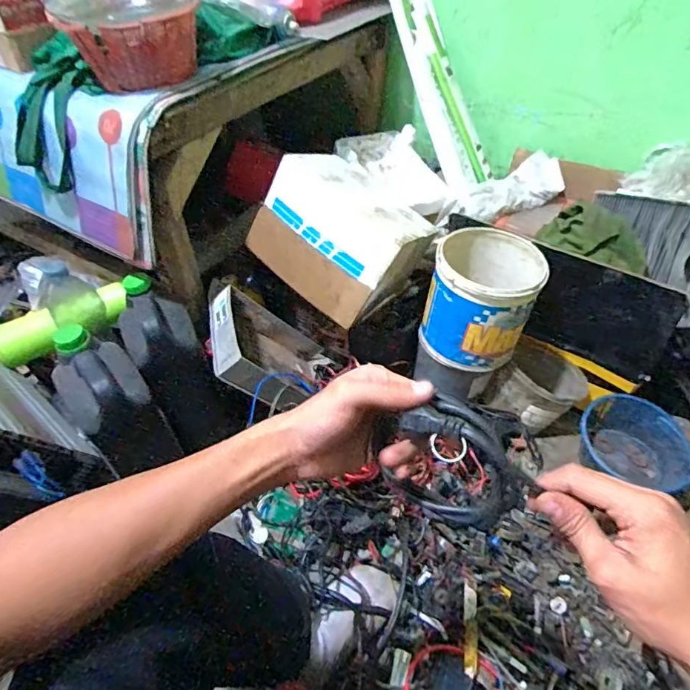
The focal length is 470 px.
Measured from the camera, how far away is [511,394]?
91.9 centimetres

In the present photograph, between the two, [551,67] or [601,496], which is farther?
[551,67]

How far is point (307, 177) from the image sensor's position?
2.643 ft

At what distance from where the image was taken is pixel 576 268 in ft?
2.688

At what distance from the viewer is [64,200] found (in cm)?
78.2

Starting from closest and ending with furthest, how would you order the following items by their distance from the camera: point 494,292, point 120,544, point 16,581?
point 16,581
point 120,544
point 494,292

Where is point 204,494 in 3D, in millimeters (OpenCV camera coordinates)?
(-101, 107, 340)

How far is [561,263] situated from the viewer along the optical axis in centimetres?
82.7

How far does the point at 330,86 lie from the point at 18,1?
0.566 metres

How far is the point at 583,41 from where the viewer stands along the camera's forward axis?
35.87 inches

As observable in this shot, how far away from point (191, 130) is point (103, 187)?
163mm

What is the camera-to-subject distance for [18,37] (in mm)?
741

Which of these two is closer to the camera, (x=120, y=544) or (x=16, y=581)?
(x=16, y=581)

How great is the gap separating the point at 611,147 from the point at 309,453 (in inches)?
39.23

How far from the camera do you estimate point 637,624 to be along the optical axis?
26.7 cm

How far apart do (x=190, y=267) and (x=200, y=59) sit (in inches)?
14.35

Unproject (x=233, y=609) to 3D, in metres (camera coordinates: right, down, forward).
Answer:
(-0.122, 0.288, 0.524)

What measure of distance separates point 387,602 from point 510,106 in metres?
1.038

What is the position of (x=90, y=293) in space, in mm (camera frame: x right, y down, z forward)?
(-454, -92, 830)

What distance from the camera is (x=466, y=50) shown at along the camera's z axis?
103.7cm

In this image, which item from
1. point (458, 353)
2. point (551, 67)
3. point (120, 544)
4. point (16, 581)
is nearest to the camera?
point (16, 581)

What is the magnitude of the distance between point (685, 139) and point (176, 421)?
1.099 m

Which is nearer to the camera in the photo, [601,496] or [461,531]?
[601,496]
